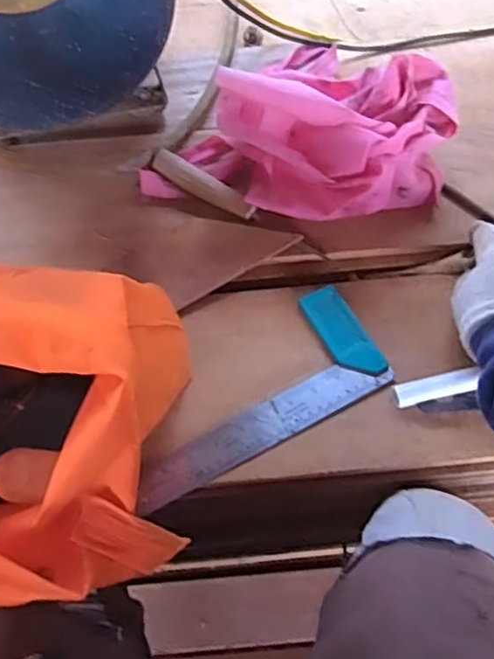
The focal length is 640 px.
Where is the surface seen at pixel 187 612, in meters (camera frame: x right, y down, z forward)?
(-0.068, 0.309, 0.769)

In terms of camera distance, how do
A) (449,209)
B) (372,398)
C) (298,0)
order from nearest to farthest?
(372,398) < (449,209) < (298,0)

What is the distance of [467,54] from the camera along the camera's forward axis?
0.85 metres

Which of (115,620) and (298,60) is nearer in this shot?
(115,620)

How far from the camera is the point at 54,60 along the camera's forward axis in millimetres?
569

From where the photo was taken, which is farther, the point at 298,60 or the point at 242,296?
the point at 298,60

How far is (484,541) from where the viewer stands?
533 millimetres

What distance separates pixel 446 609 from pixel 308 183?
1.239 ft

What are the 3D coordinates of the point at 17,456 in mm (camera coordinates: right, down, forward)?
(-154, 82, 443)

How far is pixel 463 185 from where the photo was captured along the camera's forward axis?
70.0 cm

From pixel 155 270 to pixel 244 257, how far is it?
0.09m

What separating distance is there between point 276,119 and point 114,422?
0.36 m

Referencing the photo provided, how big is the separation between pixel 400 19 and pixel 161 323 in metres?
0.66

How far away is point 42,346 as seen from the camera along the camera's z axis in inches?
15.53

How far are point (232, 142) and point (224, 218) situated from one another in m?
0.09

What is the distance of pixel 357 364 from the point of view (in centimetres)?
61.3

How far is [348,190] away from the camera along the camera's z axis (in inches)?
23.93

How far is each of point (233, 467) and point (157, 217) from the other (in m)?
0.27

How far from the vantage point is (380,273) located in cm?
67.0

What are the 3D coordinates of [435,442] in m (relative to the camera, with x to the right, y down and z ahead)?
(0.166, 0.095, 0.589)

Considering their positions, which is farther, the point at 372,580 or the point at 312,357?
the point at 312,357

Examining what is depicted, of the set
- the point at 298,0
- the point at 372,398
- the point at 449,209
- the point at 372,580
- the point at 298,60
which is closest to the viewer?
the point at 372,580

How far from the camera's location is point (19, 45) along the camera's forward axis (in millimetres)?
546
